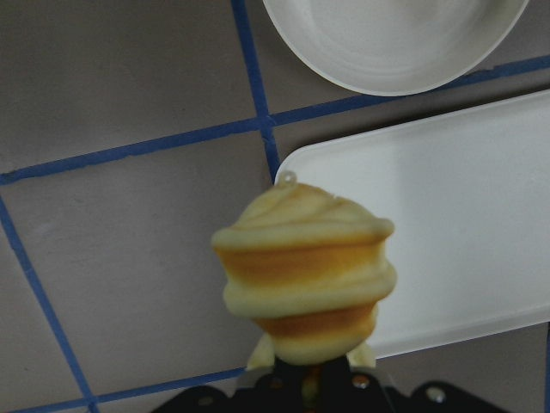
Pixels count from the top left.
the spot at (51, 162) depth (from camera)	32.9 centimeters.
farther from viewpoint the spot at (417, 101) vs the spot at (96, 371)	The spot at (96, 371).
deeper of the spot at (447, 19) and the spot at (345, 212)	The spot at (447, 19).
